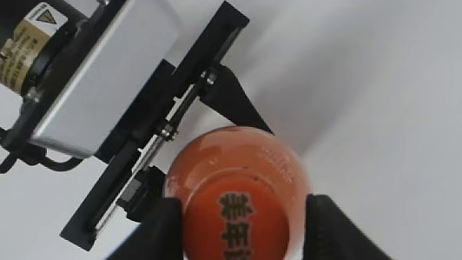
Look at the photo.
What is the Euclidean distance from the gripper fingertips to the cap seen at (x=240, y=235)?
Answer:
It's 0.6 cm.
